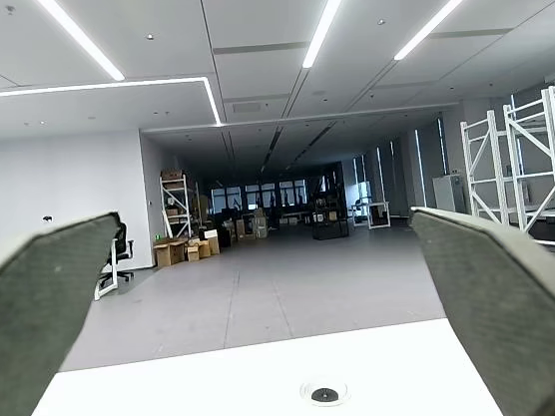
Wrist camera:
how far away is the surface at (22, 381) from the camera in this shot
2.2 inches
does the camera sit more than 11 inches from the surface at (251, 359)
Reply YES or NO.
YES
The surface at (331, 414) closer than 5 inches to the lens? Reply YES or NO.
NO
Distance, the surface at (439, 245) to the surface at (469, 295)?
0.6 inches
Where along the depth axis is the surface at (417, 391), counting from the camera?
13.3 inches
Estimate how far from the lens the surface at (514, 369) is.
2.2 inches
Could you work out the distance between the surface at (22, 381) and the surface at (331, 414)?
13.3 inches
